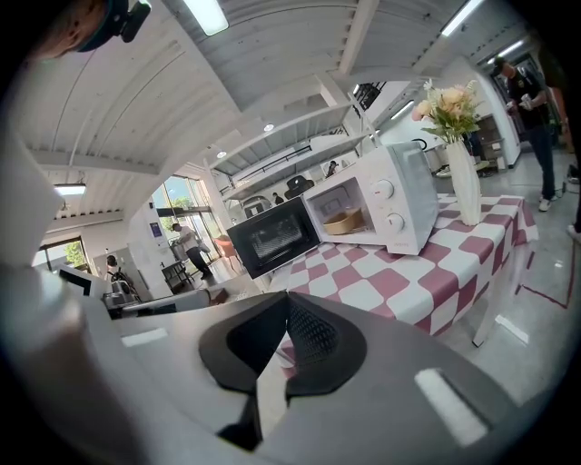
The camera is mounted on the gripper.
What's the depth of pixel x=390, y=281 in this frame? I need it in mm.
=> Around 234 mm
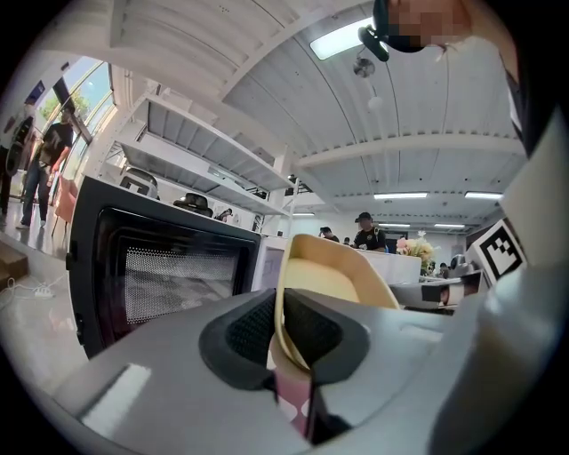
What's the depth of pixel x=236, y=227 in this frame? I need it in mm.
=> Around 260 mm
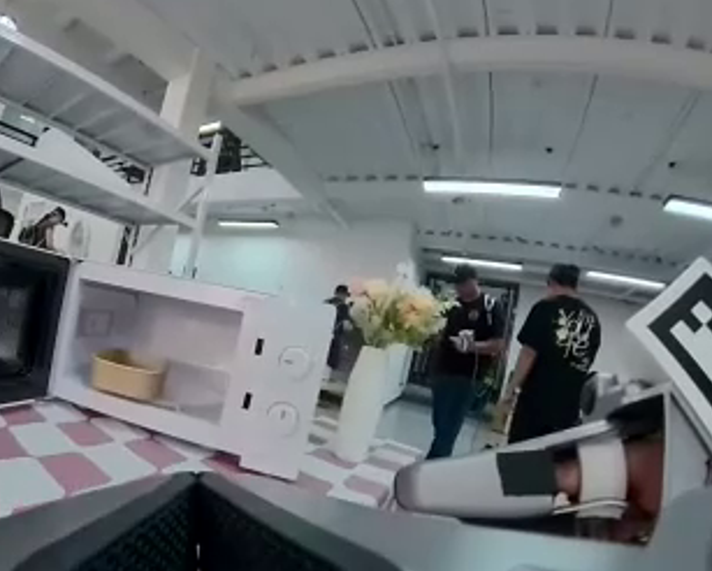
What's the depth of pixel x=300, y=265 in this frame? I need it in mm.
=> Around 4847 mm
